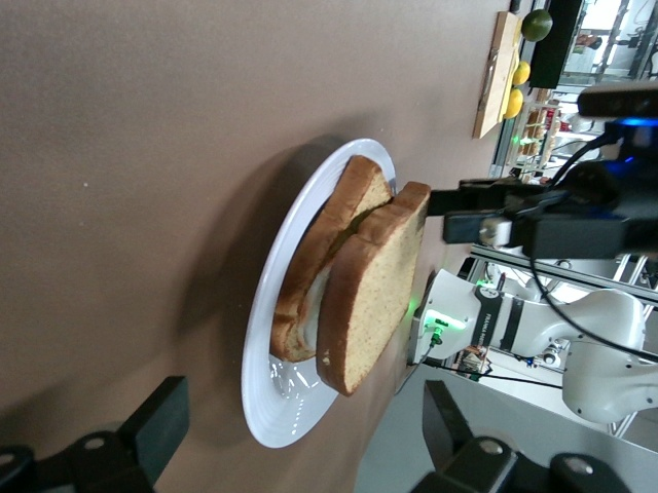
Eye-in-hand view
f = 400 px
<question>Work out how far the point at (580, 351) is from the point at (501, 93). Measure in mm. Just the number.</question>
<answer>602</answer>
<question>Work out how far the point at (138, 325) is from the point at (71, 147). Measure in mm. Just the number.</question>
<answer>80</answer>
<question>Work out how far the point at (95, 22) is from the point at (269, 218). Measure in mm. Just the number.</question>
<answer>134</answer>
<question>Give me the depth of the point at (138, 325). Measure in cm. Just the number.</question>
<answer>17.3</answer>
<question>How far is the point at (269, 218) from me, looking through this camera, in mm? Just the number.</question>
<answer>243</answer>
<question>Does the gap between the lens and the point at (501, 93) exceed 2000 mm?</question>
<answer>No.</answer>
